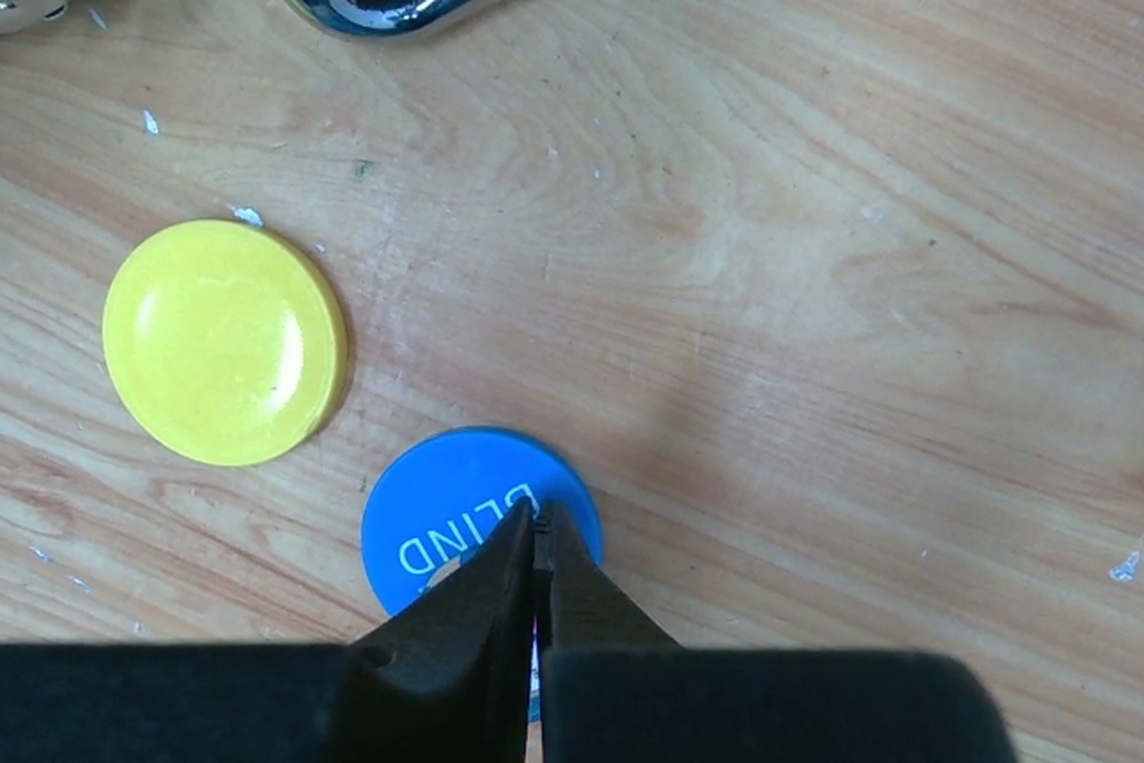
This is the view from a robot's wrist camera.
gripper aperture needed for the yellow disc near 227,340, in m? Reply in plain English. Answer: The width of the yellow disc near 227,340 is 0.051 m.
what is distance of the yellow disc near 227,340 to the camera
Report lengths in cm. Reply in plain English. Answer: The range from the camera to the yellow disc near 227,340 is 15.2 cm.
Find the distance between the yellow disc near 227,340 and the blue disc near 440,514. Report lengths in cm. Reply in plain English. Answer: The distance from the yellow disc near 227,340 to the blue disc near 440,514 is 5.5 cm.
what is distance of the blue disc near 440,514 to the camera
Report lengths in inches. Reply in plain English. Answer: Measured from the camera, the blue disc near 440,514 is 6.1 in away.
